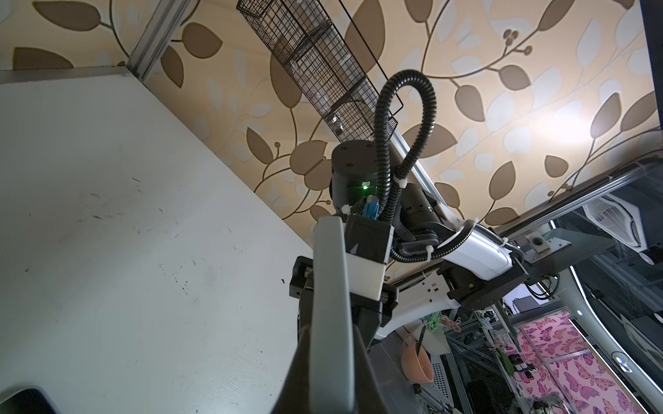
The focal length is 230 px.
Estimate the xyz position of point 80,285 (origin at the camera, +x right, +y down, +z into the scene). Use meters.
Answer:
(-0.327, 0.095, 0.301)

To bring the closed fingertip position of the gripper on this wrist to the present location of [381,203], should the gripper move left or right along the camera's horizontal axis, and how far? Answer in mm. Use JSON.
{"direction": "right", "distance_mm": 40}

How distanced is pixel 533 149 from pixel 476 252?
480 mm

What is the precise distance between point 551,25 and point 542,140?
0.818 feet

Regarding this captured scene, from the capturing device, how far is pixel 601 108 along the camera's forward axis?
57.2 cm

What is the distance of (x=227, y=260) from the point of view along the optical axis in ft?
1.621

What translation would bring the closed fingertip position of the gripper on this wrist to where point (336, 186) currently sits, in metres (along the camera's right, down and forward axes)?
(0.006, -0.071, 0.145)

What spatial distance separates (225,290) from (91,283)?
0.193m

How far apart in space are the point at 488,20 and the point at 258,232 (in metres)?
0.708

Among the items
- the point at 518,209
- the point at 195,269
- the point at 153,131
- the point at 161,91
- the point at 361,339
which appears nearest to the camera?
the point at 361,339

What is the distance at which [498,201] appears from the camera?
27.90 inches

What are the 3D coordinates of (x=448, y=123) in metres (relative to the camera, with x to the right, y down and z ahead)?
(0.312, -0.209, 0.614)

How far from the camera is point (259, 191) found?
763 mm

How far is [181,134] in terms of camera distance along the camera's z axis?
576 millimetres

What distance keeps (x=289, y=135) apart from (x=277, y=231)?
0.865 ft

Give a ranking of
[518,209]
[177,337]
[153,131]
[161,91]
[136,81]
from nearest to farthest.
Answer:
[177,337]
[153,131]
[136,81]
[161,91]
[518,209]

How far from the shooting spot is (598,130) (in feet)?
1.956

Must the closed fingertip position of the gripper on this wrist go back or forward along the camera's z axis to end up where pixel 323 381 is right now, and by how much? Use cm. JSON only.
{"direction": "back", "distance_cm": 3.8}

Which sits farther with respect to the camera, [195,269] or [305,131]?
[305,131]

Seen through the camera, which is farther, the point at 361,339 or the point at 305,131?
the point at 305,131

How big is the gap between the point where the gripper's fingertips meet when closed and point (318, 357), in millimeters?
38

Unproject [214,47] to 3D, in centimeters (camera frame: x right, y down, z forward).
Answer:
(-29.1, -37.4, 57.7)

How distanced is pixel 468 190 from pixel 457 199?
4.0 cm

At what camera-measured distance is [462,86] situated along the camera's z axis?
0.571 metres

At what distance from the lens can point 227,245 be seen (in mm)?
513

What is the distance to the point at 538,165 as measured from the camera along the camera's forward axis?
0.649 m

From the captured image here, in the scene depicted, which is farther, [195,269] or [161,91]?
[161,91]
